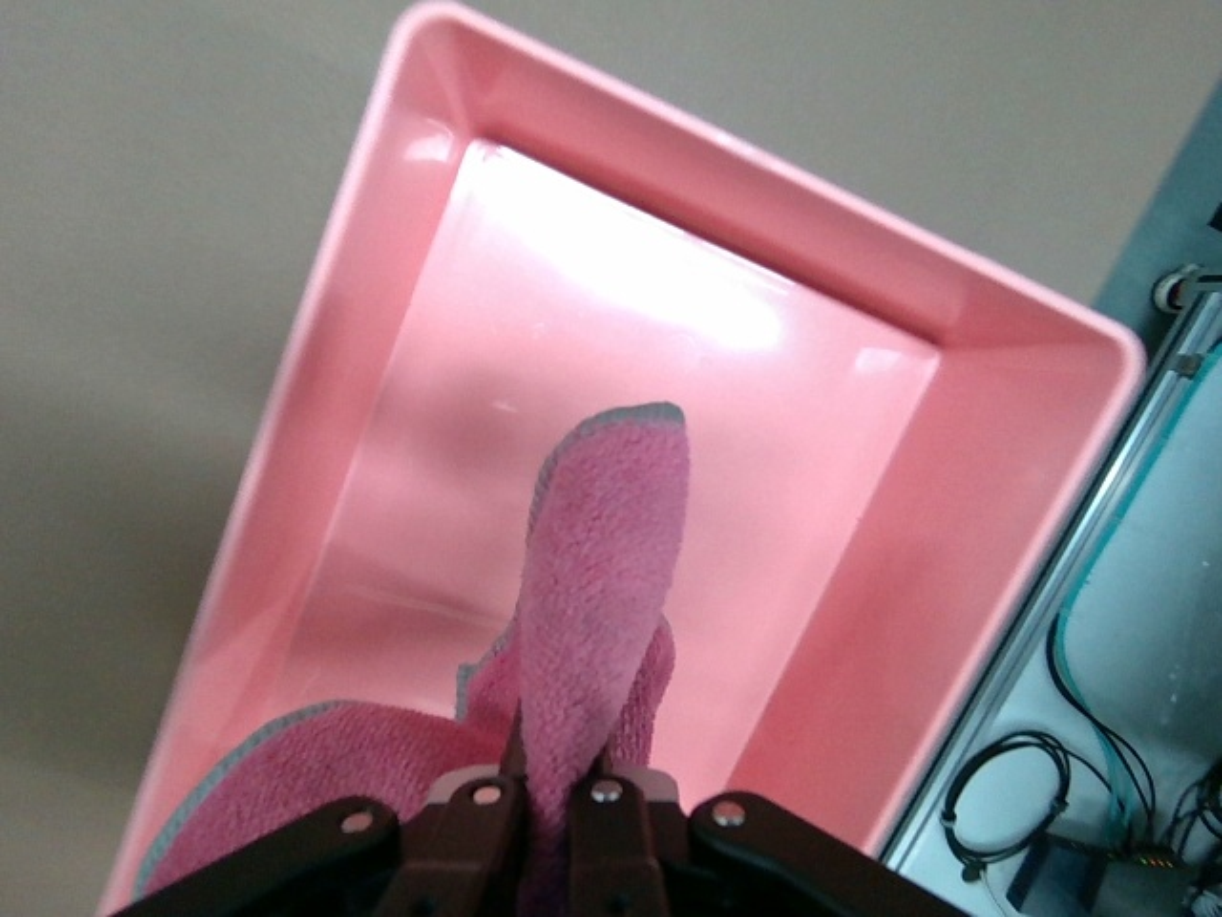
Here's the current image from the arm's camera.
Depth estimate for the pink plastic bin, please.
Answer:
Seen from the camera, the pink plastic bin lies at a depth of 34.0 cm.
